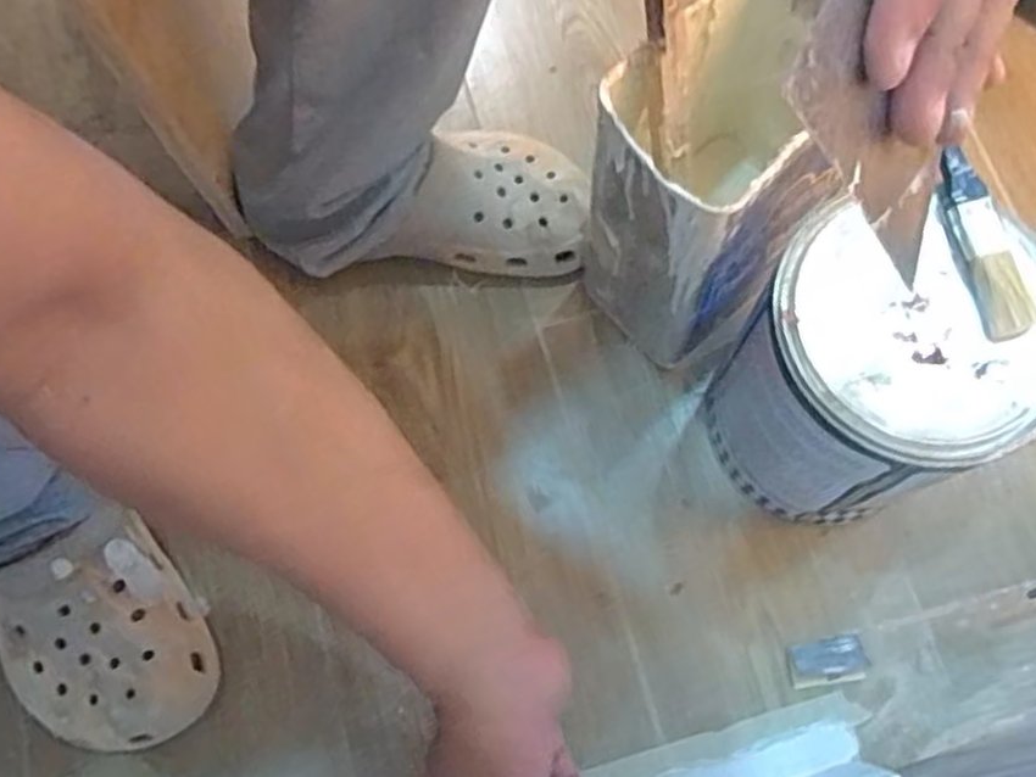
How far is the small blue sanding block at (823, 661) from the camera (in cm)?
58.6
